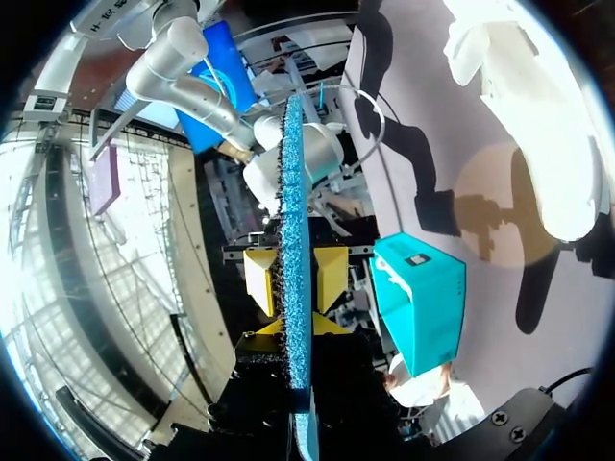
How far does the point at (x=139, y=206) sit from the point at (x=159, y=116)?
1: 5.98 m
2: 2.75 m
2: 2.75 m
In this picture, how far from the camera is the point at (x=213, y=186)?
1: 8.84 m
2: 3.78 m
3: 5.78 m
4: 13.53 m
3: 5.78 m
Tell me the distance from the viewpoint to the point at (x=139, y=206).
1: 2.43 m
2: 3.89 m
2: 3.89 m
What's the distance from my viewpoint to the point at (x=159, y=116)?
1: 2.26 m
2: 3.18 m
1: 2.26 m
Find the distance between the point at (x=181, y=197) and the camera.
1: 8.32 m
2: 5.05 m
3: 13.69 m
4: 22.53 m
2: 5.05 m
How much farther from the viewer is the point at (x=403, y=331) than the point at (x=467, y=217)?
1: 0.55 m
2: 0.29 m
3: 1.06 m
2: 0.29 m
